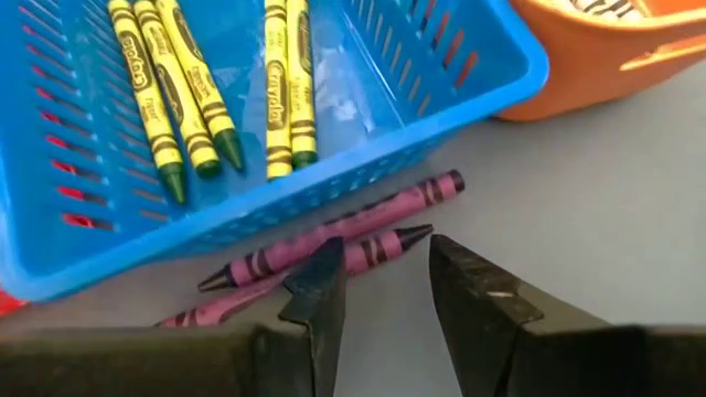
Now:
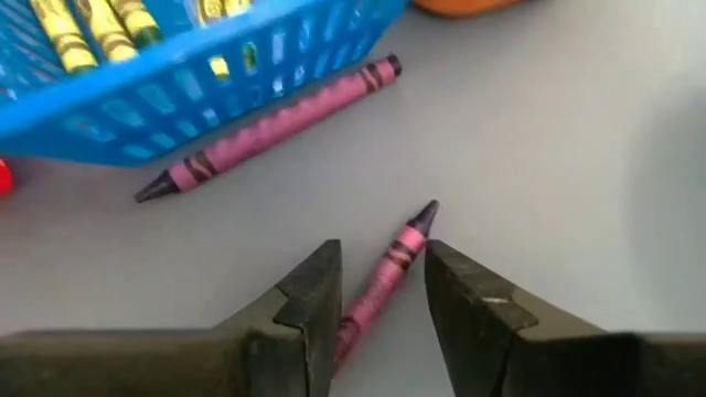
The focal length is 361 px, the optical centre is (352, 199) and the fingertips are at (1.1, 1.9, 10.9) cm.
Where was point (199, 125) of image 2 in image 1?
[259, 225]
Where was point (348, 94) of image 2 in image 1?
[406, 207]
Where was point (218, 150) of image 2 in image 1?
[277, 252]
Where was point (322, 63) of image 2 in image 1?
[378, 174]
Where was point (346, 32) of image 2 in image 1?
[401, 156]
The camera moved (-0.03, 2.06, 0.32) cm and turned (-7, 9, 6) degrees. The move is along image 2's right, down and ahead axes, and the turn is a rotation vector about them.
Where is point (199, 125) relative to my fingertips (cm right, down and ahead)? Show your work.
Same point in image 1: (259, 225)
Lens distortion: small
With the camera's turn undone = (259, 225) rotated by (7, -9, -6) degrees = (197, 194)
Shift in y = 194 - 125 = 69 px
Pixels from centre = 194 - 199 = -5 px
Depth = (focal length * move down - pixels from centre * move ahead) / shift = (361 * 2.06 - (-5) * 0.32) / 69 = (743.66 - (-1.6)) / 69 = 745.26 / 69 = 10.8 cm
Right of the camera = (x - centre x) * depth / focal length = (199 - 352) * 10.8 / 361 = -4.6 cm
Down from the camera = (y - centre y) * depth / focal length = (125 - 199) * 10.8 / 361 = -2.2 cm
Offset = (right, down, depth) - fingertips = (-4.6, -2.2, 10.8) - (1.1, 1.9, 10.9) = (-5.7, -4.1, -0.1) cm
Between the fingers? no
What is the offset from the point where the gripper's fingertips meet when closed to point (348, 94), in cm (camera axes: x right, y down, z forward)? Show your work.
Same point in image 1: (406, 207)
Lens distortion: small
With the camera's turn undone = (406, 207) rotated by (7, -9, -6) degrees = (347, 160)
Shift in y = 160 - 94 = 66 px
Pixels from centre = 160 - 199 = -39 px
Depth = (focal length * move down - pixels from centre * move ahead) / shift = (361 * 2.06 - (-39) * 0.32) / 66 = (743.66 - (-12.48)) / 66 = 756.14 / 66 = 11.5 cm
Right of the camera = (x - centre x) * depth / focal length = (348 - 352) * 11.5 / 361 = -0.1 cm
Down from the camera = (y - centre y) * depth / focal length = (94 - 199) * 11.5 / 361 = -3.3 cm
Offset = (right, down, depth) - fingertips = (-0.1, -3.3, 11.5) - (1.1, 1.9, 10.9) = (-1.2, -5.2, 0.6) cm
Between the fingers? no
